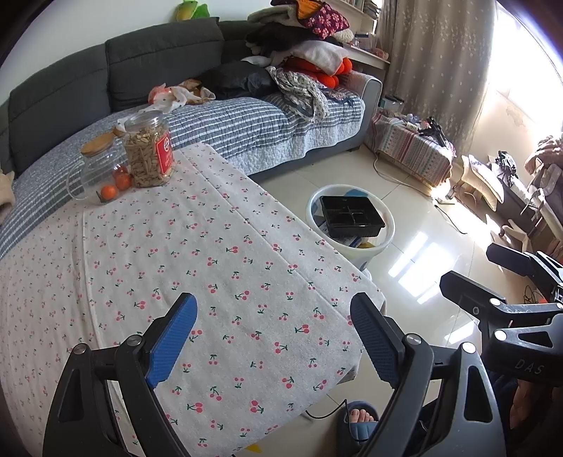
### What's the distance to the cherry-print tablecloth at <218, 267> from the camera position? [cm] Digits only. If something is missing from the image, reply 'null'.
29.1

### When you look at this photo, can you tell me which of the two, the spot at pixel <440, 255> or the spot at pixel <397, 283>, is positioned farther away from the camera that took it?
spot at pixel <440, 255>

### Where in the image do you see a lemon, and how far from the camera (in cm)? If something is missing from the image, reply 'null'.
null

### how far apart the snack jar at <149, 153> and the spot at pixel <372, 126>
[cm] Digits only. If something is missing from the image, reply 'null'.
141.4

### how much deeper in the frame is the spot at pixel <383, 119> than the spot at pixel <214, 415>
[cm] Digits only.
104.4

